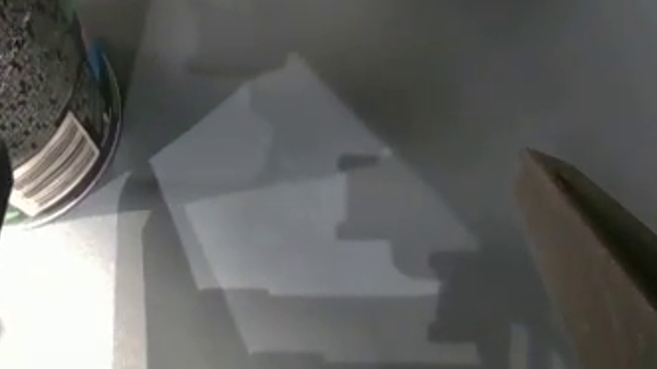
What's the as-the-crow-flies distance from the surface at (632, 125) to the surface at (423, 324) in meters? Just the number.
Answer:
0.088
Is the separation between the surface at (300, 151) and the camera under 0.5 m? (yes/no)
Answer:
Yes
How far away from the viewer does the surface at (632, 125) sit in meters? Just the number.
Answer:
0.212
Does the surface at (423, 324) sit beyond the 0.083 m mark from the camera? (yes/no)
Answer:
Yes
